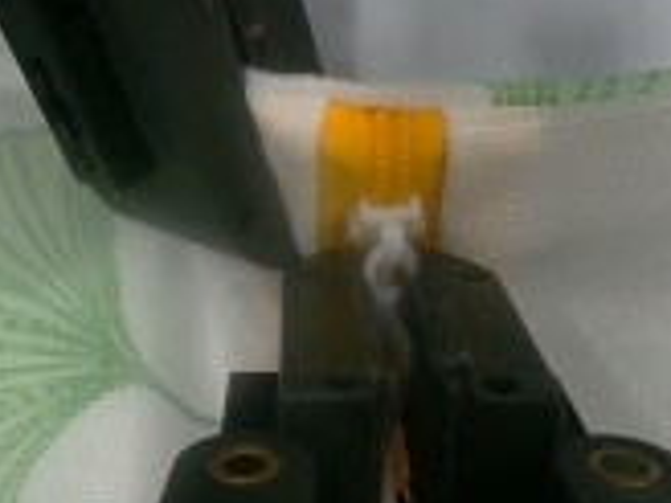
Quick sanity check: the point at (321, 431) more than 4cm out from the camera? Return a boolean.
true
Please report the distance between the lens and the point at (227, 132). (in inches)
3.7in
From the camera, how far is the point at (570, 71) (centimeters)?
13.1cm
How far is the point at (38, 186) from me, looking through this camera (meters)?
0.119m
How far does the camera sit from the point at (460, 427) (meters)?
0.070m
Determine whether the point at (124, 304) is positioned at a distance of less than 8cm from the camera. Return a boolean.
false
